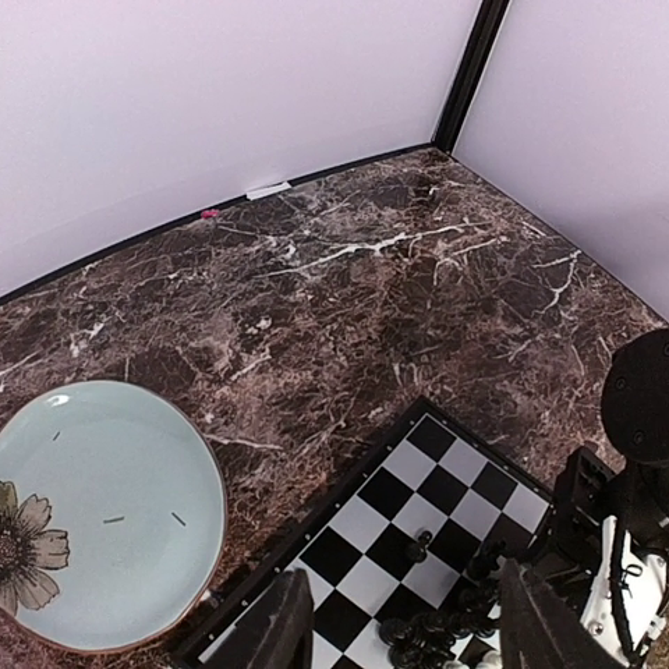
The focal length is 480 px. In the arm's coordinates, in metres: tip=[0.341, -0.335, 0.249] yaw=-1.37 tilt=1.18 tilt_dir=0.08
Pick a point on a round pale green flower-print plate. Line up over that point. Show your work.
Round pale green flower-print plate: at (98, 512)
Where the gripper would land: (310, 657)
Offset right in the picture ≈ -0.157 m
Offset up in the picture ≈ 0.074 m
Picture right, in the arm's axes = (cos(yaw), sin(yaw)) = (cos(-1.37), sin(-1.37)) = (0.199, -0.980)
Picture up, in the arm's axes = (-sin(yaw), cos(yaw)) = (0.980, 0.199)
Move = offset right · picture right + offset up · picture up = -0.157 · (0.199, -0.980) + 0.074 · (0.980, 0.199) = (0.041, 0.169) m
Target = tip + move = (0.341, -0.335) + (0.041, 0.169) = (0.382, -0.166) m
Distance to move = √(0.041² + 0.169²) = 0.174 m
Lined up already (within 0.02 m)? 0.174 ≥ 0.02, so no
